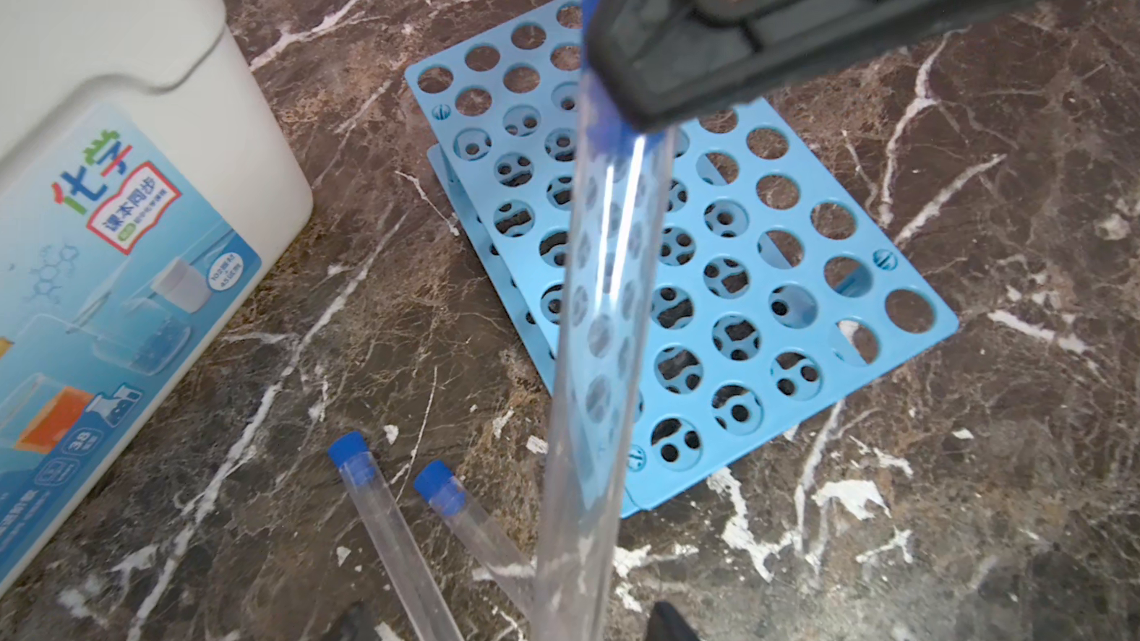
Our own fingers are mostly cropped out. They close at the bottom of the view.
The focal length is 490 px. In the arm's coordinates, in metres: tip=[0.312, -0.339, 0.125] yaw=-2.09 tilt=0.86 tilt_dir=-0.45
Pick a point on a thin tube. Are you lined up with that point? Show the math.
Thin tube: at (435, 628)
Spot straight below the gripper: (527, 597)
Offset right in the image ≈ -0.037 m
Offset up in the image ≈ -0.011 m
Image right, in the arm's axes = (cos(yaw), sin(yaw)) = (cos(-2.09), sin(-2.09)) = (-0.496, -0.868)
Image up, in the arm's axes = (-sin(yaw), cos(yaw)) = (0.868, -0.496)
Move = offset right * image right + offset up * image up = -0.037 * (-0.496, -0.868) + (-0.011) * (0.868, -0.496) = (0.009, 0.038) m
New position = tip + move = (0.312, -0.339) + (0.009, 0.038) = (0.321, -0.301) m
Distance to move = sqrt(0.009^2 + 0.038^2) = 0.039 m
Lined up (within 0.02 m)? 0.039 >= 0.02, so no
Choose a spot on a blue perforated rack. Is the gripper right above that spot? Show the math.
Blue perforated rack: at (792, 306)
Spot straight below the gripper: (527, 597)
Offset right in the image ≈ 0.099 m
Offset up in the image ≈ 0.090 m
Image right, in the arm's axes = (cos(yaw), sin(yaw)) = (cos(-2.09), sin(-2.09)) = (-0.496, -0.868)
Image up, in the arm's axes = (-sin(yaw), cos(yaw)) = (0.868, -0.496)
Move = offset right * image right + offset up * image up = 0.099 * (-0.496, -0.868) + 0.090 * (0.868, -0.496) = (0.029, -0.131) m
New position = tip + move = (0.312, -0.339) + (0.029, -0.131) = (0.341, -0.470) m
Distance to move = sqrt(0.029^2 + (-0.131)^2) = 0.134 m
Lined up (within 0.02 m)? 0.134 >= 0.02, so no
